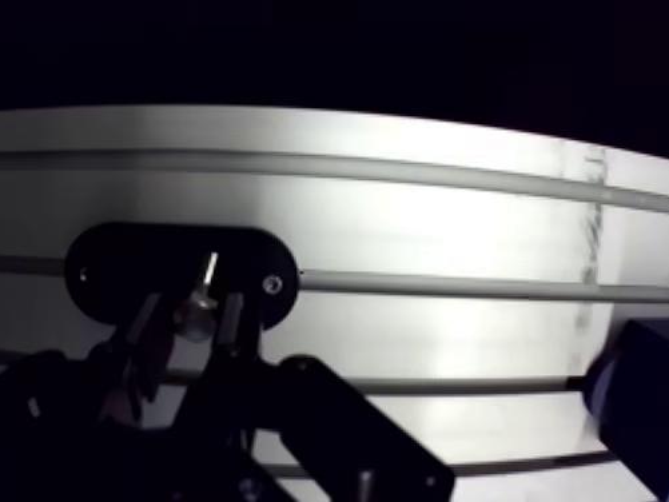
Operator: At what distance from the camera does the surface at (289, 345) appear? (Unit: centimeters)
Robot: Approximately 23 centimeters
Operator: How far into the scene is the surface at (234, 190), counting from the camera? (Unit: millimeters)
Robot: Approximately 214 millimeters
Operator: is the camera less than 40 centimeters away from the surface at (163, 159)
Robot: Yes
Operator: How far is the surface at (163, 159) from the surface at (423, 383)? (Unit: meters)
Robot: Approximately 0.16 meters
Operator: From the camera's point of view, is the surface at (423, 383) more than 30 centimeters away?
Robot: No
